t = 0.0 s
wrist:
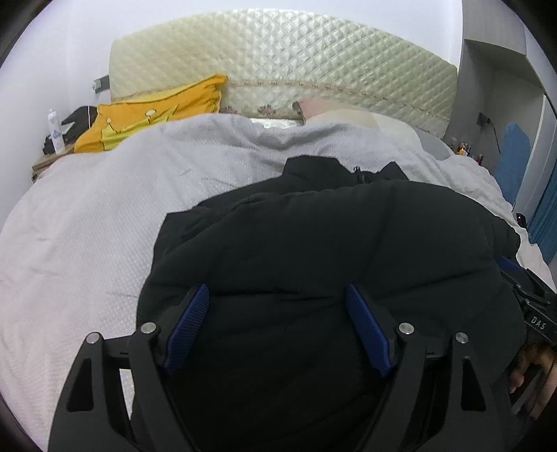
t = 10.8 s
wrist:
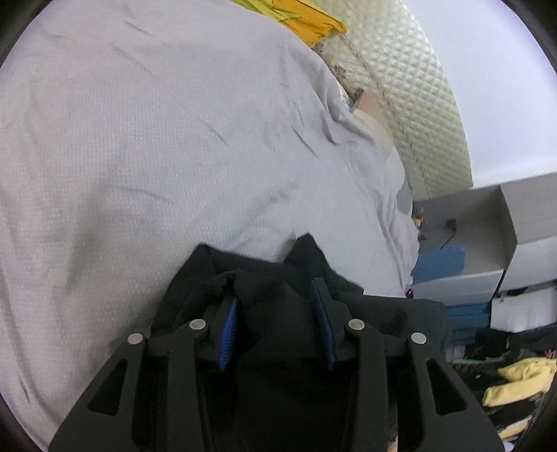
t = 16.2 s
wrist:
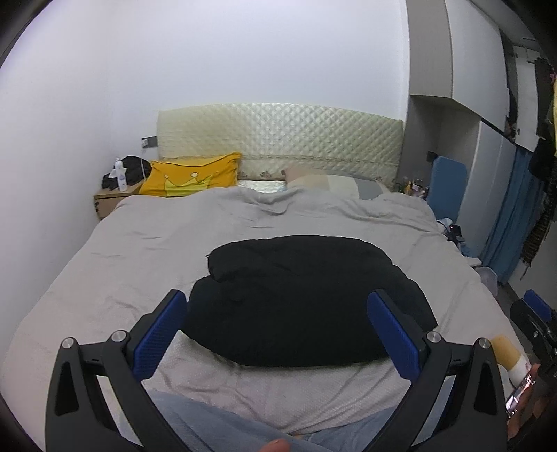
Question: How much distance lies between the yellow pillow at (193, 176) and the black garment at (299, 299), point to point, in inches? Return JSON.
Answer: {"answer_in": 40.4}

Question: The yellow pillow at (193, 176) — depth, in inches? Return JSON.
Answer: {"answer_in": 45.1}

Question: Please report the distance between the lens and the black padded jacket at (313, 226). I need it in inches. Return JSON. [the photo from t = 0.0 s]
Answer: {"answer_in": 4.8}

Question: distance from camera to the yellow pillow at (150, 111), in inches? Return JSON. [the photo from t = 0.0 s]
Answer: {"answer_in": 22.5}

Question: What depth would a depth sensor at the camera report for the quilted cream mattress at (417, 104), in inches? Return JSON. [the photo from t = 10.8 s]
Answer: {"answer_in": 27.7}

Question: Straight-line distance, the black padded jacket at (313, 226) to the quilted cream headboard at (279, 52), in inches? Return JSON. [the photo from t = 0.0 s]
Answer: {"answer_in": 32.7}

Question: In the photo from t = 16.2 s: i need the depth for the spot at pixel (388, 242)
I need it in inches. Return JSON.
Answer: {"answer_in": 29.7}

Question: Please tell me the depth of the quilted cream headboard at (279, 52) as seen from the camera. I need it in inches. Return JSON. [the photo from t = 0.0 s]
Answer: {"answer_in": 24.2}

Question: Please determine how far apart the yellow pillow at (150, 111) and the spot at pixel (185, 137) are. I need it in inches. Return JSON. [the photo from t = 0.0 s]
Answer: {"answer_in": 16.8}

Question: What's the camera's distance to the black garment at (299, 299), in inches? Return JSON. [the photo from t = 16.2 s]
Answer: {"answer_in": 14.4}

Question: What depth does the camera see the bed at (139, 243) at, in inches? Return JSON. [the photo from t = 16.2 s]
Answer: {"answer_in": 26.6}

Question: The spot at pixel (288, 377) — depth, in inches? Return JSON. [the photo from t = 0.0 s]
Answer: {"answer_in": 3.5}

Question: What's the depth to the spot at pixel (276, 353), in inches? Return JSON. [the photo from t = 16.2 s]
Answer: {"answer_in": 12.8}

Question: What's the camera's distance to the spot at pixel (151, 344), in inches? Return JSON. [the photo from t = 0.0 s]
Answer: {"answer_in": 2.5}

